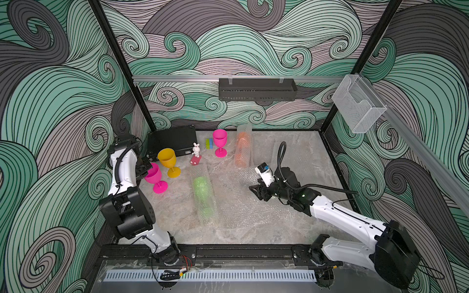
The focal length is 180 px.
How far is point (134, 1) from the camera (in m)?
0.733
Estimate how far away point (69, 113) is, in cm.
62.2
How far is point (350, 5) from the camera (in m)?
0.741
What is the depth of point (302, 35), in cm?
83.0
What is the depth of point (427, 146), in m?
0.609
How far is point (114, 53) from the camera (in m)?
0.855
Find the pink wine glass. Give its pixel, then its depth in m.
(220, 138), 0.970 m
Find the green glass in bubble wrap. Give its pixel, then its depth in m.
(206, 201), 0.821 m
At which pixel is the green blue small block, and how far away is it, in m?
(208, 142), 1.140 m
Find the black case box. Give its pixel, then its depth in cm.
(183, 140), 118.4 cm
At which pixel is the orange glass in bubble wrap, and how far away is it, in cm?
(243, 152), 100.1 cm
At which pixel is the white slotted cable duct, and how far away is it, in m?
(109, 275), 0.708 m
